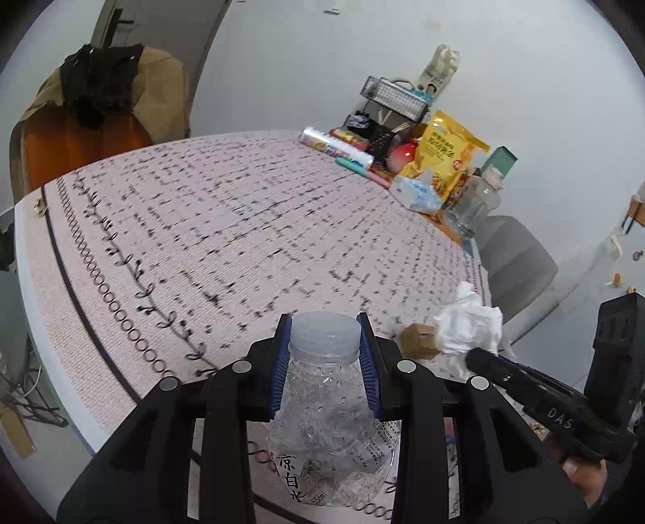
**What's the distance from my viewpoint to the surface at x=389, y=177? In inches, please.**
I'd say 27.1 inches.

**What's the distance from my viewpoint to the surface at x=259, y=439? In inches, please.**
I'd say 5.3 inches.

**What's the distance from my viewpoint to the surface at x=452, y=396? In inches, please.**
I'd say 2.5 inches.

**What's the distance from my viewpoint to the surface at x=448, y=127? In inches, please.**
I'd say 24.7 inches.

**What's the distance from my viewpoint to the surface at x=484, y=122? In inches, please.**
I'd say 29.6 inches.

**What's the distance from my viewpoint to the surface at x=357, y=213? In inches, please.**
I'd say 17.3 inches.

